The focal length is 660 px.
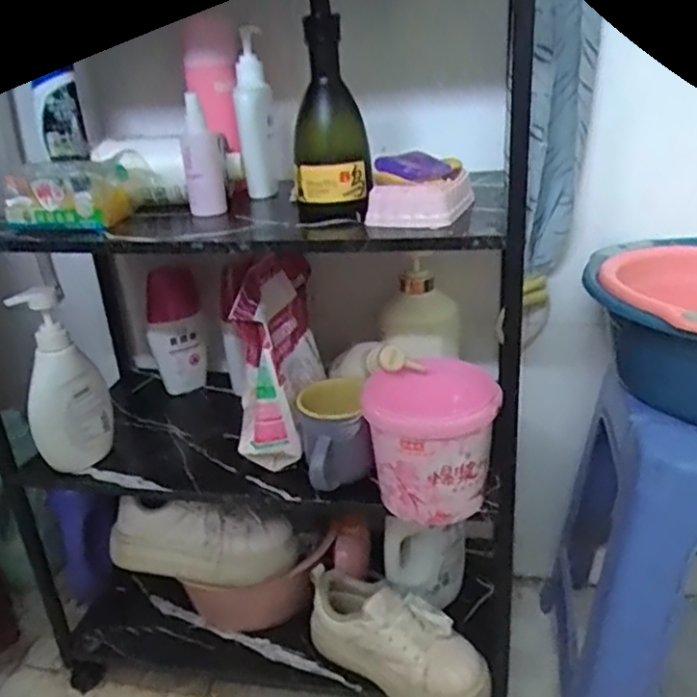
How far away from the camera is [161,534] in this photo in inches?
33.44

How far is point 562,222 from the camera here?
80.6 cm

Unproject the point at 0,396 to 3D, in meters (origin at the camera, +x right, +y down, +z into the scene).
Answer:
(-0.517, 0.071, 0.987)

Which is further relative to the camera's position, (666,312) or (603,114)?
(603,114)

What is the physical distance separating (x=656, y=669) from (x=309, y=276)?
0.616 metres

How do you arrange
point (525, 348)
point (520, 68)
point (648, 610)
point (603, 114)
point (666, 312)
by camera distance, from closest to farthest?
1. point (520, 68)
2. point (666, 312)
3. point (648, 610)
4. point (603, 114)
5. point (525, 348)

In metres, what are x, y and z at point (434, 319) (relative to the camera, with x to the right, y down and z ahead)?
(0.114, -0.039, 0.878)

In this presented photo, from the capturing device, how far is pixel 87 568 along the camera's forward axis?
3.400 ft

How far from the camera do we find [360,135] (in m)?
0.689

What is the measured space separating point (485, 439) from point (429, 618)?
0.295 meters

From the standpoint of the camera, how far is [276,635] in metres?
0.914

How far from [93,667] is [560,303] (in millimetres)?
810

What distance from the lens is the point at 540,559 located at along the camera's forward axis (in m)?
1.073

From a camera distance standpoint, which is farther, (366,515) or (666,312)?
(366,515)

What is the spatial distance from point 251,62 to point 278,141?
93mm

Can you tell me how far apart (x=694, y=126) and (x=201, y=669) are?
0.940 meters

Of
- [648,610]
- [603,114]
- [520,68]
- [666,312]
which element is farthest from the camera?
[603,114]

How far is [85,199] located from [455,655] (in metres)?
0.666

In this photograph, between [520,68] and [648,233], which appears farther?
[648,233]

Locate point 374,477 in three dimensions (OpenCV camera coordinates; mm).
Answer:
(29, 140, 718)

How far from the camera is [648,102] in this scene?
770 mm

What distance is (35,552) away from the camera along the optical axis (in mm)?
1085

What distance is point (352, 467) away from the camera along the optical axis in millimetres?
726
